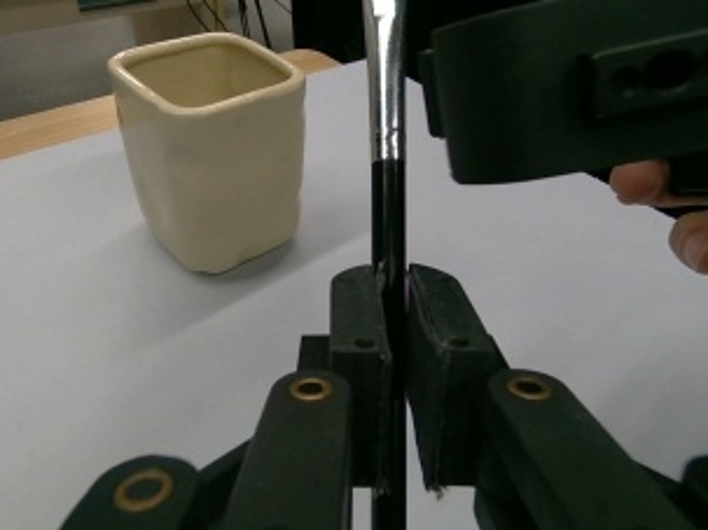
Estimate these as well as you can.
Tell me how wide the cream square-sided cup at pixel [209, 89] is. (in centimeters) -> 9.6 cm
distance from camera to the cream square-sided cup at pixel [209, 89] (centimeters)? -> 30.2 cm
